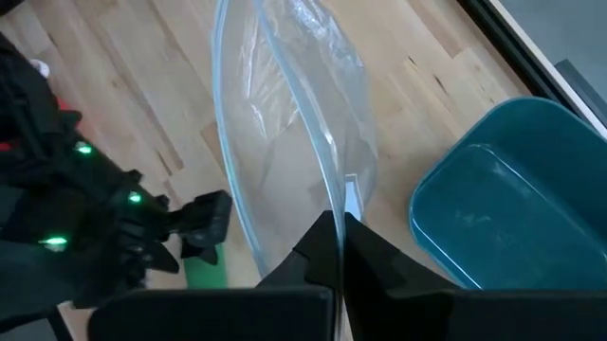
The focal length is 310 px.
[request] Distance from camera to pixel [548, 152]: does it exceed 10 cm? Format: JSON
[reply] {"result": true}
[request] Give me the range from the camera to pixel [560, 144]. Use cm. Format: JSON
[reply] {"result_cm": 31.2}
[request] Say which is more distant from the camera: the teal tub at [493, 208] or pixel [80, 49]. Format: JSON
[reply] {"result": "pixel [80, 49]"}
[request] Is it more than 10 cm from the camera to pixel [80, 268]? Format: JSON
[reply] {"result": true}
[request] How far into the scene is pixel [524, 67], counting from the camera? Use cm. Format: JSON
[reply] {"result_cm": 38.8}
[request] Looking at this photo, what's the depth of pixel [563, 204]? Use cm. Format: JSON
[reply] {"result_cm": 37.3}
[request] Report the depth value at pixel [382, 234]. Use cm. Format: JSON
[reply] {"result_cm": 40.3}
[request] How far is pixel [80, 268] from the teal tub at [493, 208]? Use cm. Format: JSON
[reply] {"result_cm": 43.5}
